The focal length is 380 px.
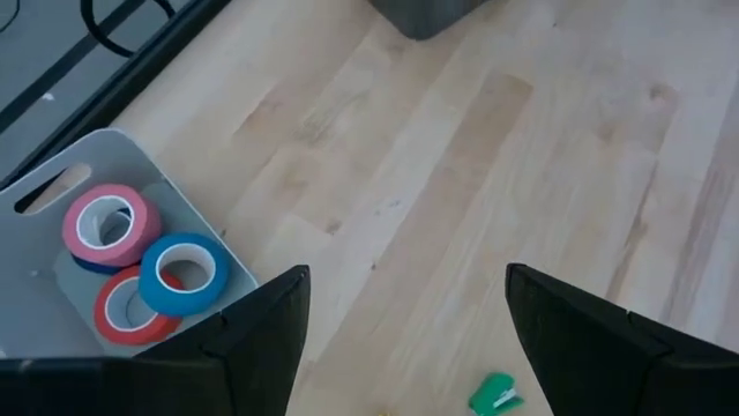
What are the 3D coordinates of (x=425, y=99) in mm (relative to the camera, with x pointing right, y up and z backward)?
(55, 116, -387)

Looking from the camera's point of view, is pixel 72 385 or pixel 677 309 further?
pixel 677 309

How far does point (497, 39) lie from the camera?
16.35 inches

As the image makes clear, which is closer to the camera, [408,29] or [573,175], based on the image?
[573,175]

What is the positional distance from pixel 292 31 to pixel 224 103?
4.45 inches

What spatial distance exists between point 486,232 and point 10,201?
0.374m

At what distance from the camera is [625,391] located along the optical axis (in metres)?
0.063

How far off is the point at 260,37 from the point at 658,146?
433 millimetres

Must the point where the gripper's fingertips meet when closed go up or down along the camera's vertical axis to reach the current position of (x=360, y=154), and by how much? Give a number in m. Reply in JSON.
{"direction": "up", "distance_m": 0.075}

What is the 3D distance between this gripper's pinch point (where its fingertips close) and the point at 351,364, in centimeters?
22.0

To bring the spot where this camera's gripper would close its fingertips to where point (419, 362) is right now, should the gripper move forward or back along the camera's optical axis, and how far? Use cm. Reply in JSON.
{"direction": "forward", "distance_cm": 19.4}

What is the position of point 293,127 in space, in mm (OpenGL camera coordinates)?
(-78, 84, -372)

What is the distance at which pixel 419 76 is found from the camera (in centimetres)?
39.6

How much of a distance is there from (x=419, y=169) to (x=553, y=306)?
0.285m

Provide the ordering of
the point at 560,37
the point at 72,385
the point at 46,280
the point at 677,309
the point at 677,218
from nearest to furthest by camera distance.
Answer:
1. the point at 72,385
2. the point at 46,280
3. the point at 677,309
4. the point at 677,218
5. the point at 560,37

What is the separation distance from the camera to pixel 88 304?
11.88 inches

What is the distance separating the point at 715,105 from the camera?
393 mm

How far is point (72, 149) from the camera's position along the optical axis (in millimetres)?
272

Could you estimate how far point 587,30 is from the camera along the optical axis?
42.3 cm

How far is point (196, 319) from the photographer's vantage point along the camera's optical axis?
30.6 centimetres

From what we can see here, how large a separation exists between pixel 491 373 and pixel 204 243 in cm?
25.5

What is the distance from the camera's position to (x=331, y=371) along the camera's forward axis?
0.300 m

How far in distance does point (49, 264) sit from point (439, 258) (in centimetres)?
32.1

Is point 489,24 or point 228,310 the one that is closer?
point 228,310

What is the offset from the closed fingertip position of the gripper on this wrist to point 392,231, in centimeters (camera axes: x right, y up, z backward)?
(0.8, 0.1, -23.0)

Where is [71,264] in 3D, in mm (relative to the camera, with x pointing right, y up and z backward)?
(-251, -43, -308)

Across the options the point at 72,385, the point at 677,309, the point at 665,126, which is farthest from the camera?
the point at 665,126
